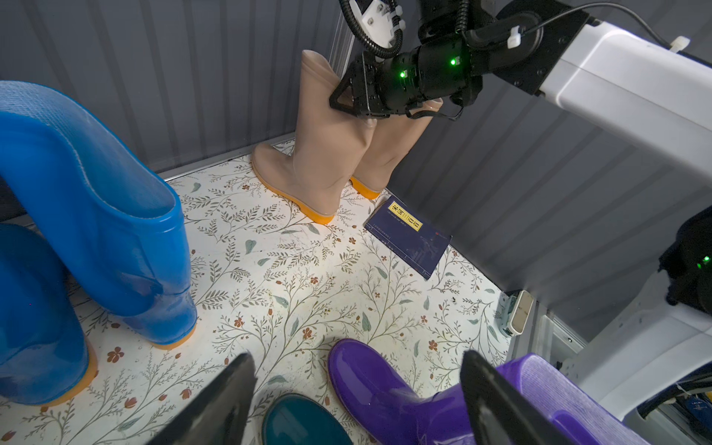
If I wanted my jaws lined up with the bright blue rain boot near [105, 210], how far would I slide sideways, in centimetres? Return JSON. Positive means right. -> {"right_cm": -15.3}
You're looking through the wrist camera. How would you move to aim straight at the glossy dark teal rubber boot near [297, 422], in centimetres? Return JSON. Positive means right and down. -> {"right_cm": -6.9, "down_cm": 24.7}
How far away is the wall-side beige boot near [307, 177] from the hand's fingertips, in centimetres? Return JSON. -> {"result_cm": 41.7}
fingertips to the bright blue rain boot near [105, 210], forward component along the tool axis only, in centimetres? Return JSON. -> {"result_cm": 7.6}
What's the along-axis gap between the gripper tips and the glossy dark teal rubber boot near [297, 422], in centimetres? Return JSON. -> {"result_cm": 10.2}
